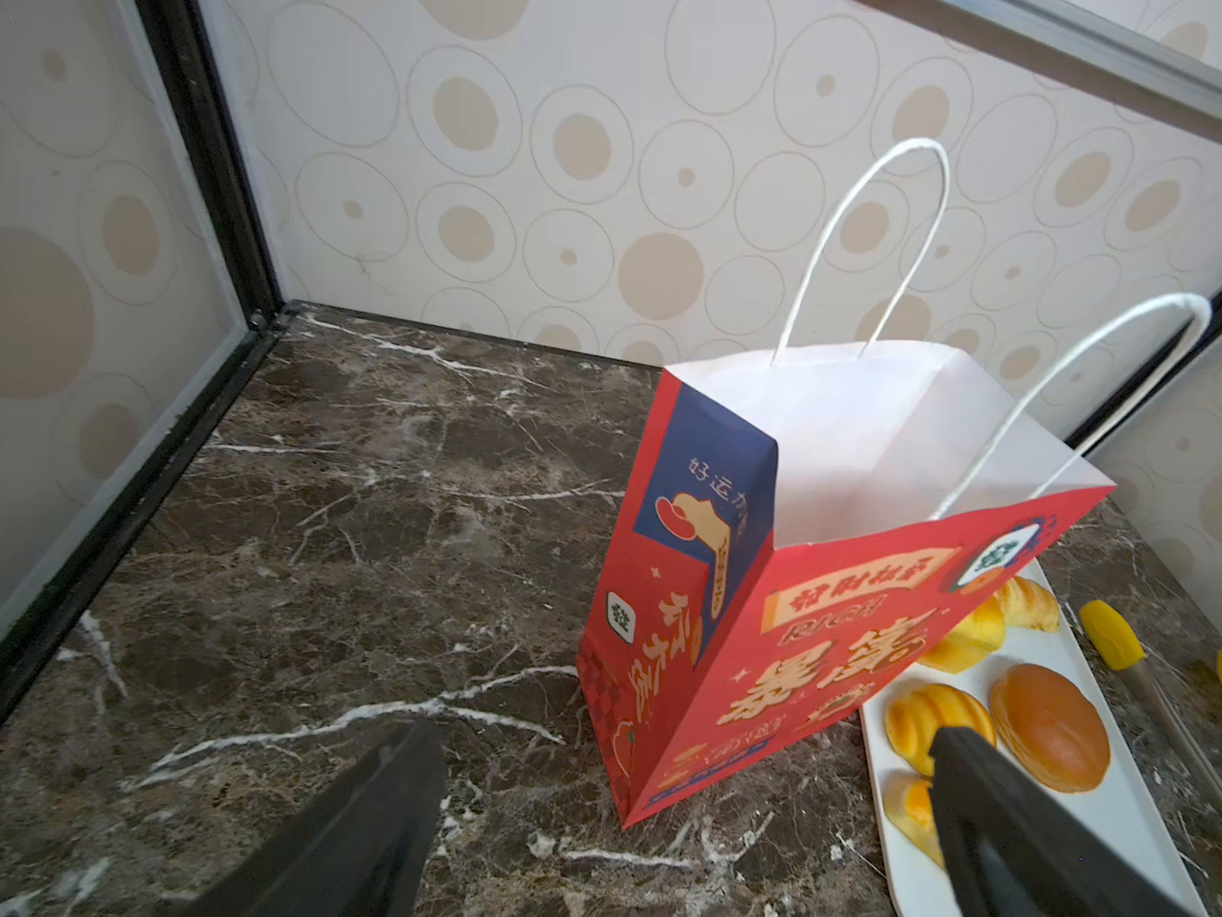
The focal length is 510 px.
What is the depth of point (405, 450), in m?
0.475
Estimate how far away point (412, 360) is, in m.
0.553
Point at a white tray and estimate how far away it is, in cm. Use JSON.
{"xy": [1115, 810], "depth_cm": 43.8}
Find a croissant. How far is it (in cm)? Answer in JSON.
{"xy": [937, 704], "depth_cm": 40.8}
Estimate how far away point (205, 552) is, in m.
0.369
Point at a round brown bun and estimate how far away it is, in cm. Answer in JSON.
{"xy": [1049, 727], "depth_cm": 42.4}
